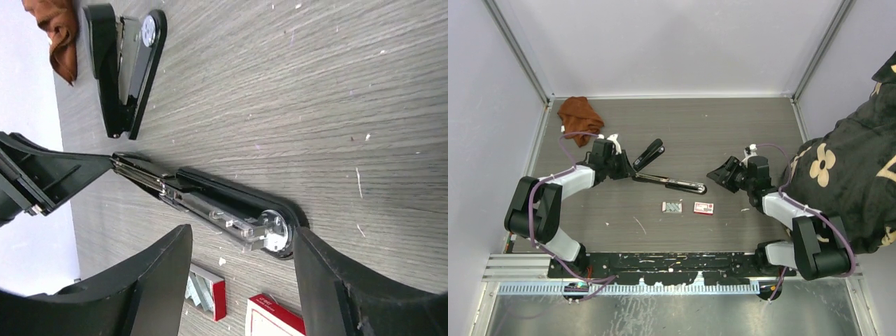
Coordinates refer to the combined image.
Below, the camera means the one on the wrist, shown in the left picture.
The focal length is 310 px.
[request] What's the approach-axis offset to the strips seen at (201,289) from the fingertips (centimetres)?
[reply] 3.9
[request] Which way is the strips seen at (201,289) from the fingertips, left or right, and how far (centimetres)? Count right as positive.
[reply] -4.0
